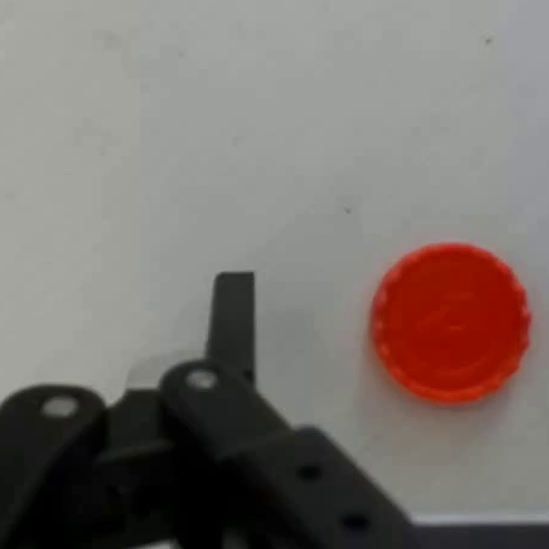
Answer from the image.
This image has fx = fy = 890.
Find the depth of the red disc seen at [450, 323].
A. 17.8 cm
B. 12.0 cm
A.
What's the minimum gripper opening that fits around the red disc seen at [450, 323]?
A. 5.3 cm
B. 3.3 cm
B.
